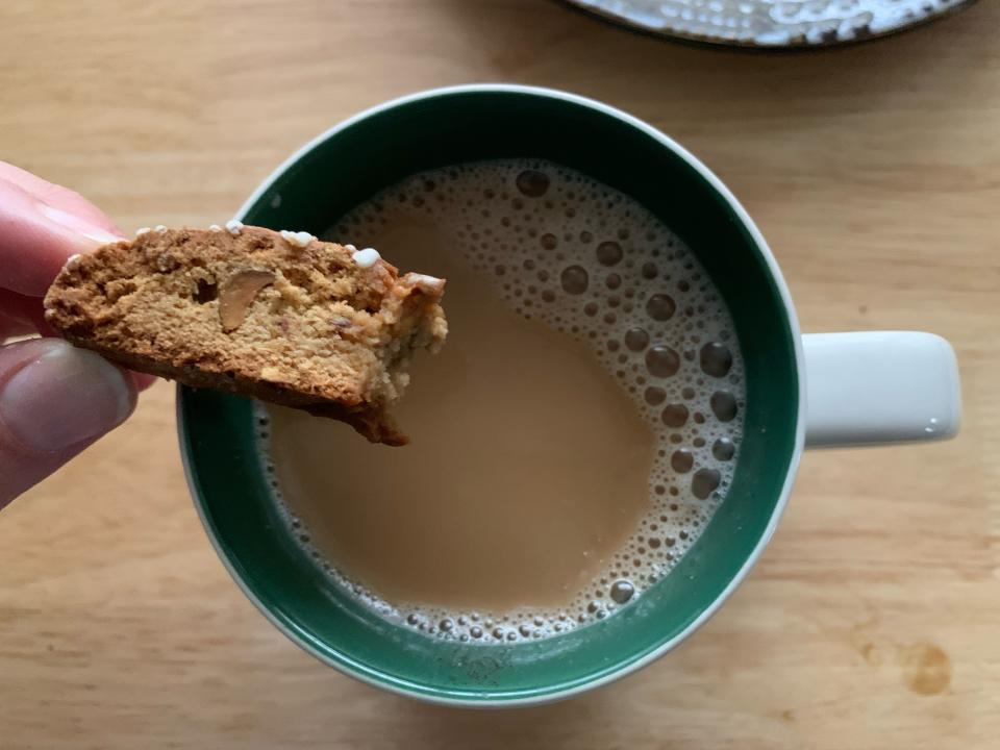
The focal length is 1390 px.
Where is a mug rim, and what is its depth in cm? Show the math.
Pixel: (796, 354)
Edges: (452, 703), (608, 104)
Size in the image = √((608 - 452)² + (703 - 104)²) = 619 px
Real size ≈ 9.2 cm
Distance from the camera = focal length · real size / size in the image = 1390 · 9.2 / 619 = 20.7 cm
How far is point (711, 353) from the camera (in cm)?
23.5
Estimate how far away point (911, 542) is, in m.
0.239
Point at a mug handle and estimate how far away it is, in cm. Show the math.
Pixel: (879, 388)
Edges: (806, 388), (958, 388)
Size in the image = 958 - 806 = 152 px
Real size ≈ 2.2 cm
Distance from the camera = focal length · real size / size in the image = 1390 · 2.2 / 152 = 20.1 cm
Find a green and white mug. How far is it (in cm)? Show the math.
Pixel: (765, 335)
Edges: (196, 504), (946, 342)
Size in the image = √((946 - 196)² + (504 - 342)²) = 767 px
Real size ≈ 11.8 cm
Distance from the camera = focal length · real size / size in the image = 1390 · 11.8 / 767 = 21.4 cm
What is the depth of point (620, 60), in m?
0.247
